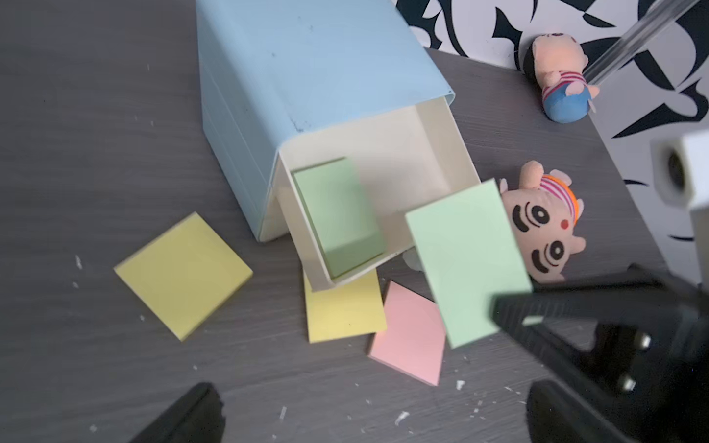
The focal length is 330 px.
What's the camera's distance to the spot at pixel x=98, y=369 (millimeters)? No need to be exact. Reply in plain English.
I'd say 256 millimetres.
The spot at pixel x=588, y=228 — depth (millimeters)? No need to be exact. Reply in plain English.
Approximately 543 millimetres.
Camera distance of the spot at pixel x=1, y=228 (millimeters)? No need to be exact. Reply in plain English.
Maybe 271 millimetres.
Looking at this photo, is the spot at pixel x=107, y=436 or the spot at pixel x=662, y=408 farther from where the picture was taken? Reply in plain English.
Farther: the spot at pixel x=107, y=436
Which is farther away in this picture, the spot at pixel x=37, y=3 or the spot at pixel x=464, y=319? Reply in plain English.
The spot at pixel x=37, y=3.
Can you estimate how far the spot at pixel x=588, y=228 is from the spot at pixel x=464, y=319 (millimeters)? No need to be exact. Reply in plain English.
Straight line: 497 millimetres.
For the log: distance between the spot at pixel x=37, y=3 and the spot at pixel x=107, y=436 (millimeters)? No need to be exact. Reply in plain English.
Best guess: 415 millimetres.
